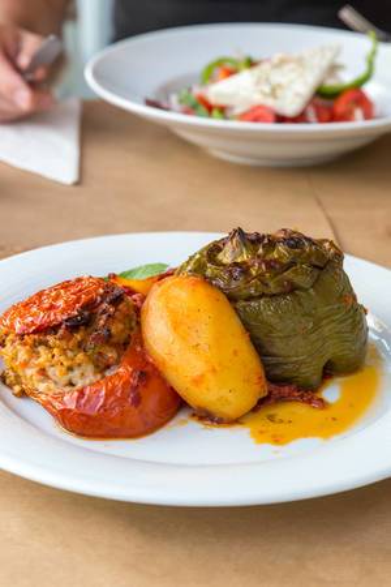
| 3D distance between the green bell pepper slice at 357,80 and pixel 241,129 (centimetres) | 16 |
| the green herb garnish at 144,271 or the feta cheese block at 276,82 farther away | feta cheese block |
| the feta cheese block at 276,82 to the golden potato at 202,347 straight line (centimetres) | 39 |
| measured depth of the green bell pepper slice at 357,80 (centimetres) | 104 |
